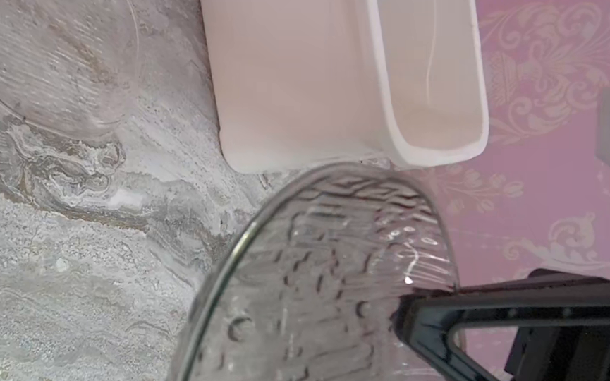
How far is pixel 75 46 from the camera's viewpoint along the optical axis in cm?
36.1

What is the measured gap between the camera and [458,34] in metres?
0.569

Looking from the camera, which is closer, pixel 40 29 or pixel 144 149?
pixel 40 29

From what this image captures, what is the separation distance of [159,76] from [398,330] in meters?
0.340

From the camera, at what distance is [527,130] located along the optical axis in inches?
30.92

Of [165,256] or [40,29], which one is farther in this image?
[165,256]

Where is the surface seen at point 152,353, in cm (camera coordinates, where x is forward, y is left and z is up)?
(38.4, 13.0, -13.2)

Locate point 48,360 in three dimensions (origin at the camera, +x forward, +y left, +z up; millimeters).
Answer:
(302, 185, -115)

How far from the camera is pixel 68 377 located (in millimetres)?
314

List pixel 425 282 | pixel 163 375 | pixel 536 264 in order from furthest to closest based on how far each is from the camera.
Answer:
pixel 536 264, pixel 163 375, pixel 425 282

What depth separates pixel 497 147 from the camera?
80.2 cm

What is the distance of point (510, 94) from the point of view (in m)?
0.799

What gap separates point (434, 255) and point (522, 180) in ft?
2.110

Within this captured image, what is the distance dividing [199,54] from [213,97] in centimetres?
4.1

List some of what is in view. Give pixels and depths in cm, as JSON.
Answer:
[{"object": "plastic bin", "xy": [281, 52], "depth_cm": 43.1}]

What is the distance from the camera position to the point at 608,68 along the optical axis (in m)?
0.746

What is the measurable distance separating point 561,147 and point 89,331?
2.168ft

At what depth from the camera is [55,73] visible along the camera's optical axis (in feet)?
1.124
